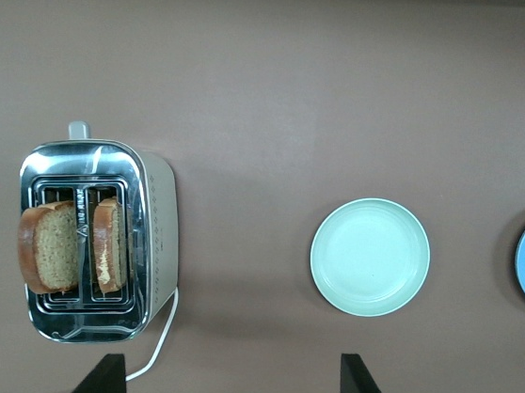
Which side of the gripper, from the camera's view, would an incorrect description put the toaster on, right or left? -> right
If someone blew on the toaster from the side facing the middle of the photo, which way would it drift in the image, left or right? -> left
